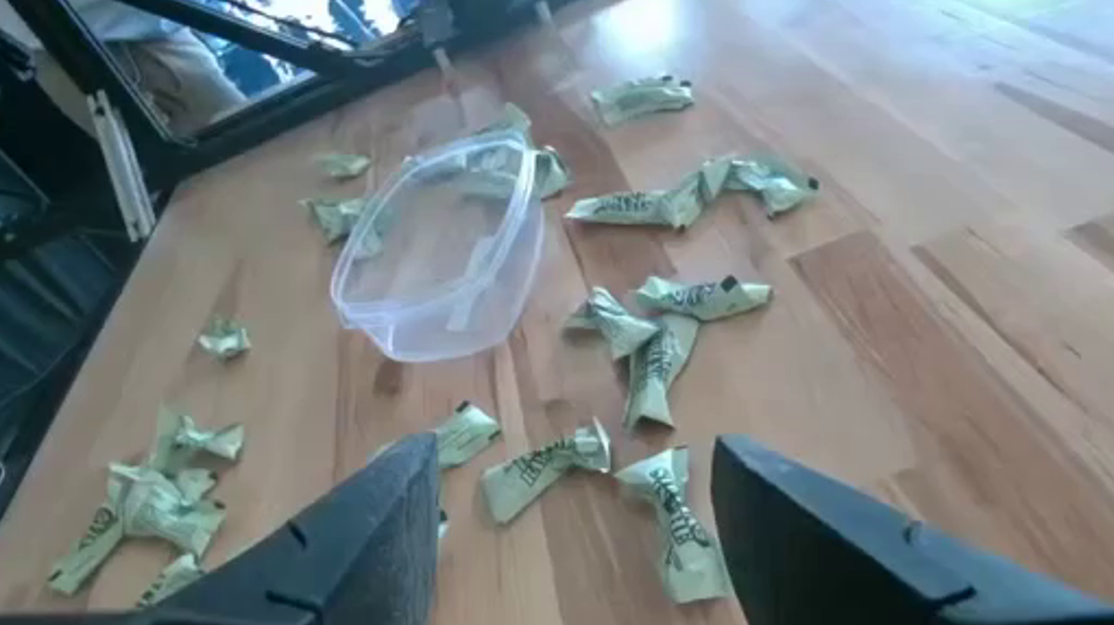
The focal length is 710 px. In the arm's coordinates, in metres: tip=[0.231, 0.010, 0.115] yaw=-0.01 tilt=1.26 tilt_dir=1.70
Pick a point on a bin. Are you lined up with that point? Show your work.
Bin: pixel (441, 251)
Where the gripper would land if lowered vertically: below the picture
Gap right in the picture ≈ -0.112 m
Gap up in the picture ≈ 0.294 m
Picture right, in the arm's axes = (cos(yaw), sin(yaw)) = (cos(-0.01), sin(-0.01)) = (1.000, -0.010)
Picture up, in the arm's axes = (-sin(yaw), cos(yaw)) = (0.010, 1.000)
Move = gap right × picture right + gap up × picture up = -0.112 × (1.000, -0.010) + 0.294 × (0.010, 1.000) = (-0.109, 0.295) m
Goal = tip + move = (0.231, 0.010) + (-0.109, 0.295) = (0.122, 0.305) m
Length of the move = √((-0.109)² + 0.295²) = 0.314 m
Lined up (within 0.02 m)? 0.314 ≥ 0.02, so no
